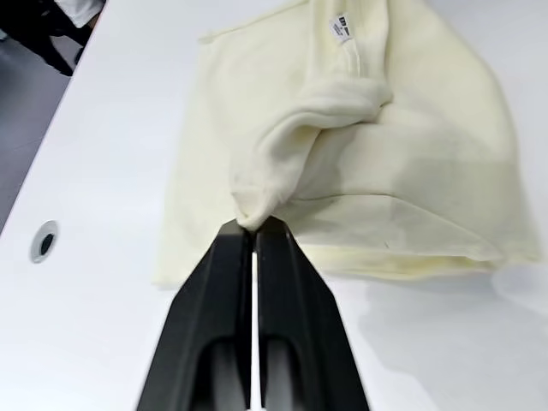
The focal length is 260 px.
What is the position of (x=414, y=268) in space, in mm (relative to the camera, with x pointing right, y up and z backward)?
(75, -27, -137)

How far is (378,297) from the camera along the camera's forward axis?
0.147m

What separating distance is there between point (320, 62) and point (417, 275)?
179mm

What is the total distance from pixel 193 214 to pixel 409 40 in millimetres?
214

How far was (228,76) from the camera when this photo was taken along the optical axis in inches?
10.87

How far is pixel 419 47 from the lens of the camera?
0.599ft

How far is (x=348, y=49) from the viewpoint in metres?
0.198

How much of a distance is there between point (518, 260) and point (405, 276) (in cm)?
5.2

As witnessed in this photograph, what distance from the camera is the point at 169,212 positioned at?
24.2cm

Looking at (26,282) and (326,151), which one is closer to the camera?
(326,151)

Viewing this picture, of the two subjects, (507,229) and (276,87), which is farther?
(276,87)

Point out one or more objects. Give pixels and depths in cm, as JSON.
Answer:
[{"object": "small label", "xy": [341, 27], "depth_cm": 21.1}]

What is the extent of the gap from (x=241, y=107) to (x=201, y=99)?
6.1cm

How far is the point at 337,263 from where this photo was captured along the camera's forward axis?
5.85 inches

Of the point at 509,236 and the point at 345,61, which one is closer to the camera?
the point at 509,236

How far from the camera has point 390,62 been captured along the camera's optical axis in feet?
0.611

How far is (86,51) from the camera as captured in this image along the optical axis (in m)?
0.486

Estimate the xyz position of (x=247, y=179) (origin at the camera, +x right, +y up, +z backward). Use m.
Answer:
(-0.009, 0.013, -0.087)
